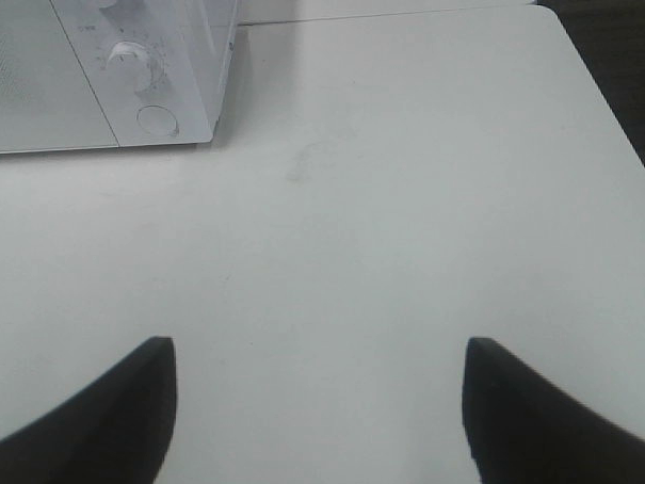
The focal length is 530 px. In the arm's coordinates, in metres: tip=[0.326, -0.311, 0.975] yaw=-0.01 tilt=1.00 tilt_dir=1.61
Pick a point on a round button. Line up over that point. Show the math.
Round button: pixel (156, 119)
Where the gripper would land: below the picture
Gap right in the picture: about -0.163 m
Gap up in the picture: about 0.338 m
Picture right, in the arm's axes = (cos(yaw), sin(yaw)) = (cos(-0.01), sin(-0.01)) = (1.000, -0.010)
Picture up, in the arm's axes = (-sin(yaw), cos(yaw)) = (0.010, 1.000)
Move = gap right * picture right + gap up * picture up = -0.163 * (1.000, -0.010) + 0.338 * (0.010, 1.000) = (-0.160, 0.340) m
New position = tip + move = (0.326, -0.311) + (-0.160, 0.340) = (0.166, 0.029) m
Distance to move = sqrt((-0.160)^2 + 0.340^2) = 0.376 m
Already lined up (within 0.02 m)? 0.376 >= 0.02, so no
